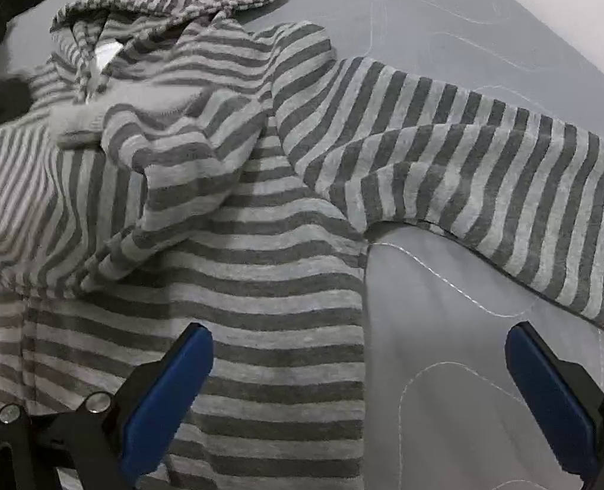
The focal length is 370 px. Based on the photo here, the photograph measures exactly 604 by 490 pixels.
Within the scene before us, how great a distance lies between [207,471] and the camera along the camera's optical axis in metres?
0.144

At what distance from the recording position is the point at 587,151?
183 millimetres

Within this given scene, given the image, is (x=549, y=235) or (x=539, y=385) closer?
(x=539, y=385)

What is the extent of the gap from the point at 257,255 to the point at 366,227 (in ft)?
0.197

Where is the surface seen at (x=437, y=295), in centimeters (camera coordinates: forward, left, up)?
(18.4, -7.1, -2.8)

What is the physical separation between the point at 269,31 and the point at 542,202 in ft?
0.857

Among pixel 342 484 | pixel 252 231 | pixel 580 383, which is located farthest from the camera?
pixel 252 231

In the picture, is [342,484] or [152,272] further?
[152,272]

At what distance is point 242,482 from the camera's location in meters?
0.137

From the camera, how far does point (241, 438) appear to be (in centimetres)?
14.7

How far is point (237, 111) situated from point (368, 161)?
0.091 metres

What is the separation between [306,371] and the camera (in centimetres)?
16.1

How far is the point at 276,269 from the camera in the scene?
0.187 m

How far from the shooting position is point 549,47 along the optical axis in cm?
25.2

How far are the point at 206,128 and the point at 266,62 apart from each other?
10.6 centimetres

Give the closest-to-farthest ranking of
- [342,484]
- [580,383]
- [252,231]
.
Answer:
[580,383] → [342,484] → [252,231]

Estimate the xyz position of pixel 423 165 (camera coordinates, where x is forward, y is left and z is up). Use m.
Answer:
(0.198, -0.069, 0.045)

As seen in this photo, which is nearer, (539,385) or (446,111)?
(539,385)

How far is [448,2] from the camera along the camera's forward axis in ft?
0.959

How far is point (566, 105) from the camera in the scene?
221 mm

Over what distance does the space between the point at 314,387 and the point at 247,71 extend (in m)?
0.239

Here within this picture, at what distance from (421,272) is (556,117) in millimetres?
171

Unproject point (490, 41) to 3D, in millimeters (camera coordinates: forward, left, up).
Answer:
(260, -164, 183)
